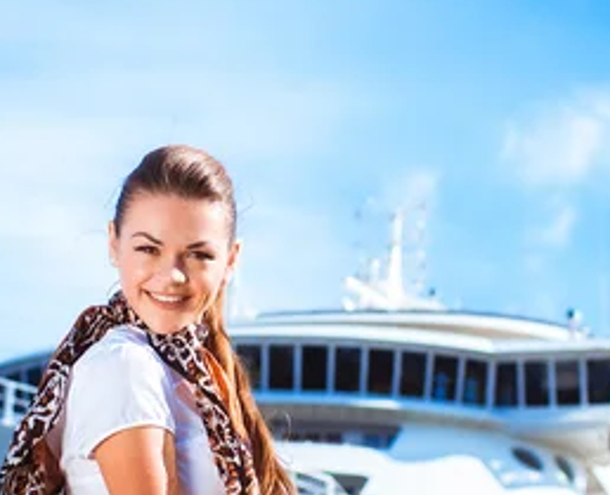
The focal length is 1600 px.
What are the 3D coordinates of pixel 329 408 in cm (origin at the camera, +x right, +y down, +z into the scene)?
(31, 198, 1962)

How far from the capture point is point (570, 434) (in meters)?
20.3

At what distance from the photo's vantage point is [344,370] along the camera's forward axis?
65.1 feet

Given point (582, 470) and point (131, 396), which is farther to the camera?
point (582, 470)

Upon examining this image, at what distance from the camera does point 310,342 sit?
19863 mm

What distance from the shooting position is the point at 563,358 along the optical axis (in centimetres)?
2060

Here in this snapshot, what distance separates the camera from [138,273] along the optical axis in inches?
86.8

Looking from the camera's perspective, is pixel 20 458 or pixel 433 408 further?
pixel 433 408

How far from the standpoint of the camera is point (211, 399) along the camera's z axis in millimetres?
2148

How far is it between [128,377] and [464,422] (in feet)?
59.5

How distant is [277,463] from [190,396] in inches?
9.7

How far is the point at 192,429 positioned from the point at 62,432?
190mm

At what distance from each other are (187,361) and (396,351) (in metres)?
17.8

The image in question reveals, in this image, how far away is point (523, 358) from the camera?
2031 centimetres

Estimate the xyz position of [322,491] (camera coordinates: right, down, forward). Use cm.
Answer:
(18, 251, 1641)

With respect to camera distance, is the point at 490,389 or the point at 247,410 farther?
the point at 490,389

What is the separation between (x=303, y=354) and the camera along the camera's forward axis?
65.2 ft

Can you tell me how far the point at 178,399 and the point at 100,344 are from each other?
0.42 ft

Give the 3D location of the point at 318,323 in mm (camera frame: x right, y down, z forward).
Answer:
(178, 1042, 21972)

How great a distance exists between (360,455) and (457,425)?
170cm

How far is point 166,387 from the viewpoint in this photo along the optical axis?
211cm
